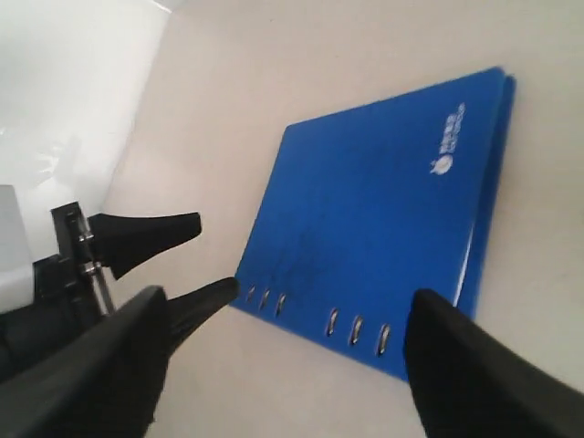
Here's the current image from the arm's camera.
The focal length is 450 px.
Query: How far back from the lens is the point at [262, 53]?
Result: It's roughly 50.4 centimeters from the lens.
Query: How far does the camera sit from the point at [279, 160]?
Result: Roughly 37.9 centimeters.
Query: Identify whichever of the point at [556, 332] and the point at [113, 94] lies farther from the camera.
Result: I'd go with the point at [113, 94].
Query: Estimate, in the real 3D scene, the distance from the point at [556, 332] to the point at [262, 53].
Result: Estimated: 41.3 centimeters.
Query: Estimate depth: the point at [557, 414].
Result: Approximately 6.6 centimeters.
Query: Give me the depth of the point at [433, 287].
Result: 21.5 centimeters.
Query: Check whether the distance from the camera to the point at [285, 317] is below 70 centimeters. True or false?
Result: True
